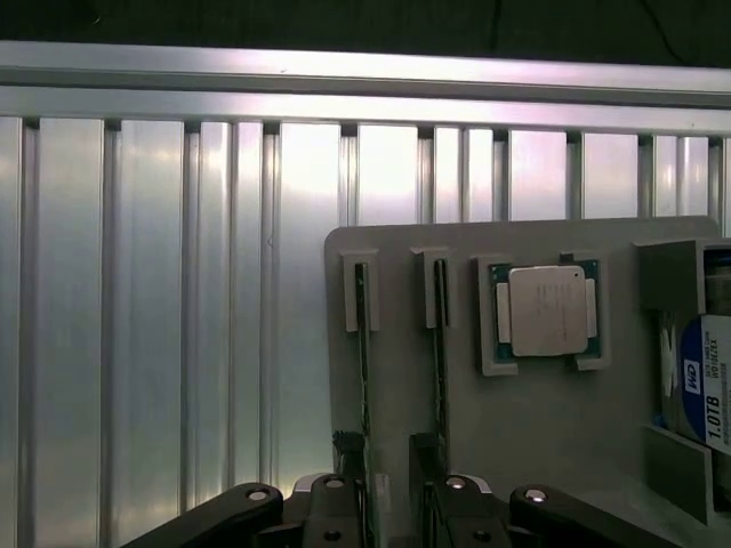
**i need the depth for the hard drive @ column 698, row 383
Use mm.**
202 mm.

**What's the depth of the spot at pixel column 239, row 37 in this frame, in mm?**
Around 1069 mm.

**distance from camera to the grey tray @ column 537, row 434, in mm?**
Estimated at 227 mm.

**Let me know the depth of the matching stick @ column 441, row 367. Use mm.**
That's 216 mm.

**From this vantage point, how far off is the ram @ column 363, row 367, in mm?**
I'd estimate 216 mm.

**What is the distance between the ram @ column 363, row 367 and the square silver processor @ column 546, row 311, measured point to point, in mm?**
That's roughly 91 mm.

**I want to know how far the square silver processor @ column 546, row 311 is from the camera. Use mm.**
I'd estimate 214 mm.

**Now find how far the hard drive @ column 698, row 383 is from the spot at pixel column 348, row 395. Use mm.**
That's roughly 161 mm.

